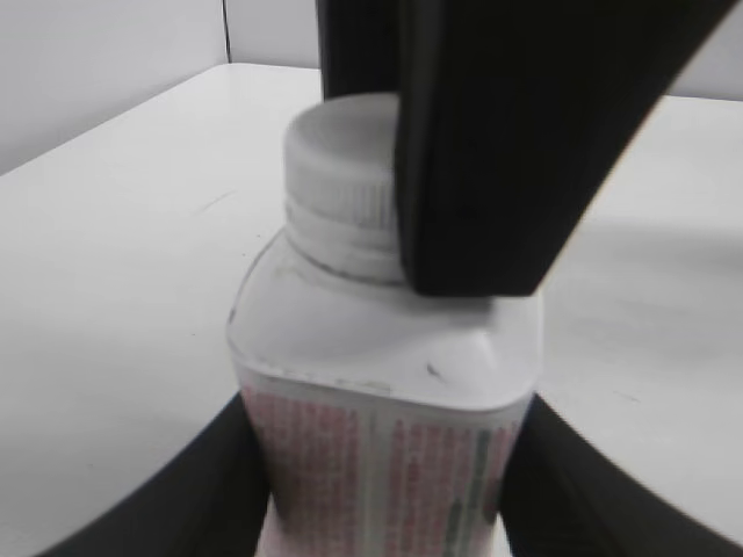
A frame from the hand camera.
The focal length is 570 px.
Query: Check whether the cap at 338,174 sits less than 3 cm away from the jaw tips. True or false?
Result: False
